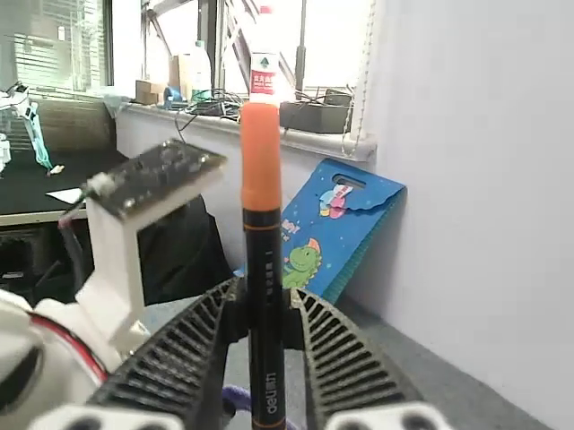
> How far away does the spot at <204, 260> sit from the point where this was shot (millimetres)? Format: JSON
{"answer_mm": 895}
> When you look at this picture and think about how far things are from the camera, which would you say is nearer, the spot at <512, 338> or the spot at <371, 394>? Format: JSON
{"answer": "spot at <371, 394>"}
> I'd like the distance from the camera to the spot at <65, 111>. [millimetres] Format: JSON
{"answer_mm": 1944}
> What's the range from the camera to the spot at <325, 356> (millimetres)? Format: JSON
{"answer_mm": 94}
